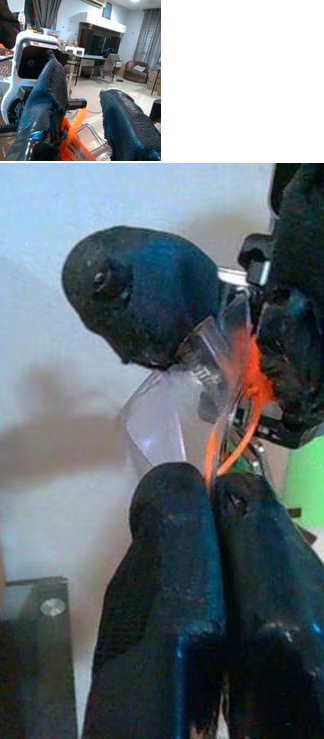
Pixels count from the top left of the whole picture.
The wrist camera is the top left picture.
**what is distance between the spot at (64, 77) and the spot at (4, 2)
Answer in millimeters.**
About 993 mm

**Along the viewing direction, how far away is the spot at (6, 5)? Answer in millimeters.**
About 876 mm

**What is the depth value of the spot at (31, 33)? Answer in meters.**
About 0.168 m

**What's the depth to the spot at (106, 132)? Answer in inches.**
About 3.2 in

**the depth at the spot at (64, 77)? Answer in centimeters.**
About 9.1 cm

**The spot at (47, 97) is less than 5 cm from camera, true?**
Nope

